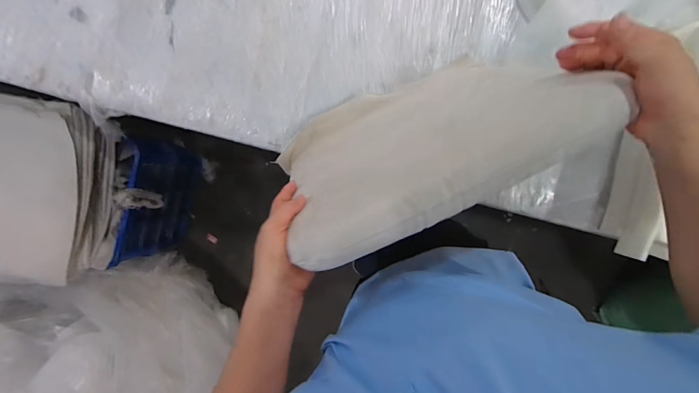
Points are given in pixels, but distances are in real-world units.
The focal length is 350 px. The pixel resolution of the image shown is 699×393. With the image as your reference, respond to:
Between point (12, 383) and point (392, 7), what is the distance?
5.441ft

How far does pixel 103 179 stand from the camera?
1090 mm

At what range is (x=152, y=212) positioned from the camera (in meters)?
1.246

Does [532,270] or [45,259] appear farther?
[532,270]

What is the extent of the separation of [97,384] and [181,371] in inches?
12.15

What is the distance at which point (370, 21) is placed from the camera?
764 mm

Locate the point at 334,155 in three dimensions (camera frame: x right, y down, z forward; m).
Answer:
(-0.023, -0.065, 0.559)

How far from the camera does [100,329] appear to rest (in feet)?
4.011

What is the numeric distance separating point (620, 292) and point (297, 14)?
1.317 meters

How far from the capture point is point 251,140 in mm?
804

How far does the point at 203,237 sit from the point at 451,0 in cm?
125.2

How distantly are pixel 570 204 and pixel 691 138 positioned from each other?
433mm

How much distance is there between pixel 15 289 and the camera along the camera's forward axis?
48.00 inches

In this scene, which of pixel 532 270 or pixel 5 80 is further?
pixel 532 270

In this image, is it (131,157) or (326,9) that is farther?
(131,157)

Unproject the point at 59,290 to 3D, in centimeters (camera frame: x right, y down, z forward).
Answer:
(-106.3, 34.6, 129.8)

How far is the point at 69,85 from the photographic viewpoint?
838 mm

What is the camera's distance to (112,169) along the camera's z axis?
3.630 feet

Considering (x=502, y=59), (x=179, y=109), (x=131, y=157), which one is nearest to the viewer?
(x=502, y=59)

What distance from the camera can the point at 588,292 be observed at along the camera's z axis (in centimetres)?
130.1

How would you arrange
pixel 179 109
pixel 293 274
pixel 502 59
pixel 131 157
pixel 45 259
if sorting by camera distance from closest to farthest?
pixel 293 274, pixel 502 59, pixel 179 109, pixel 45 259, pixel 131 157

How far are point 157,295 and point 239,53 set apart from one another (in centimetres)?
87.8

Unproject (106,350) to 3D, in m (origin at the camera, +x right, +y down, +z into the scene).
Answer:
(-0.822, 0.520, 1.194)
